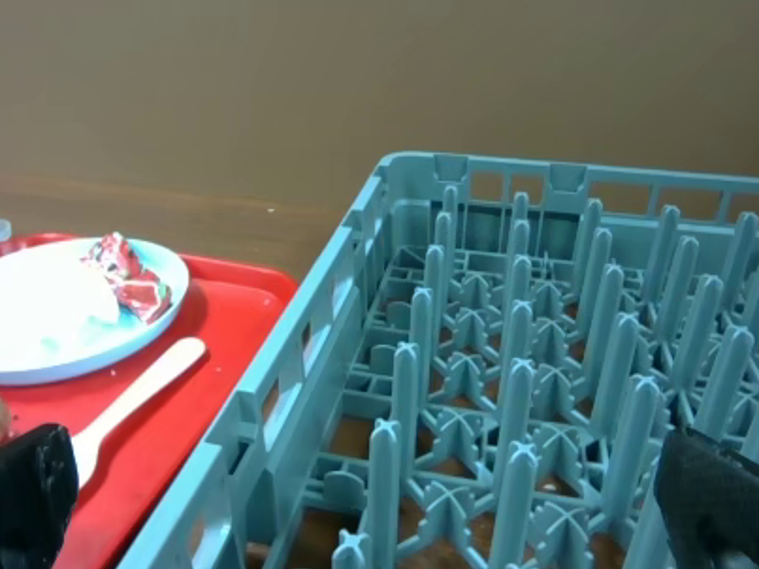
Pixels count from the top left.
Looking down the gripper's axis, the fingertips are behind the spoon by 26.7cm.
The horizontal offset in the image from the tool tip to the spoon is 12.7cm left.
